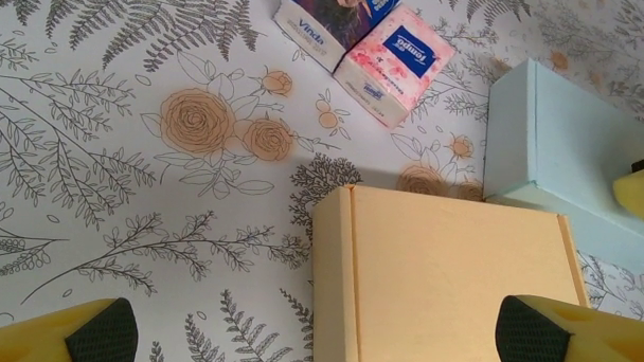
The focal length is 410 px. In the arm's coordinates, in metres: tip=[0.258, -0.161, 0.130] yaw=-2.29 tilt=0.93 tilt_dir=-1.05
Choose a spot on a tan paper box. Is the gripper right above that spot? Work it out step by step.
Tan paper box: pixel (443, 313)
Where the gripper would land: (215, 331)
Gap right in the image ~ 0.098 m
Gap up in the image ~ 0.007 m
Image right, in the arm's axes = (cos(yaw), sin(yaw)) = (cos(-2.29), sin(-2.29)) = (-0.659, -0.752)
Image up, in the arm's axes = (-sin(yaw), cos(yaw)) = (0.752, -0.659)
Move = gap right * image right + gap up * image up = 0.098 * (-0.659, -0.752) + 0.007 * (0.752, -0.659) = (-0.059, -0.078) m
New position = tip + move = (0.258, -0.161) + (-0.059, -0.078) = (0.199, -0.239) m
Distance to move = sqrt((-0.059)**2 + (-0.078)**2) = 0.098 m
Lined up (within 0.02 m)? 0.098 >= 0.02, so no
